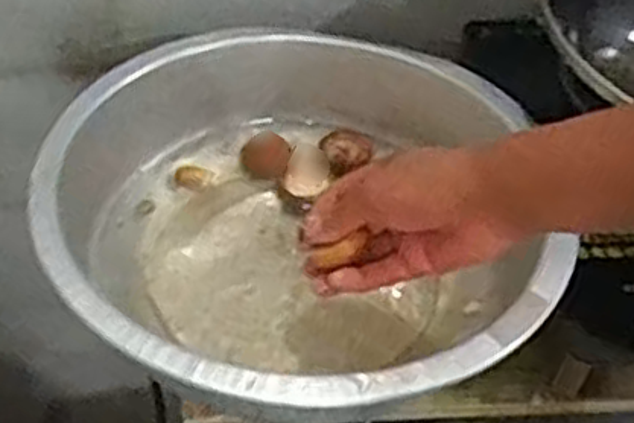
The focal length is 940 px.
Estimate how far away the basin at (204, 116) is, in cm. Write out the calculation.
Endpoints: (30, 237), (578, 241)
Physical size ≈ 42.6 cm
Size in pixels = sqrt((578 - 30)^2 + (241 - 237)^2) = 548 px
Distance = focal length * physical size / size in pixels = 940 * 42.6 / 548 = 73.1 cm
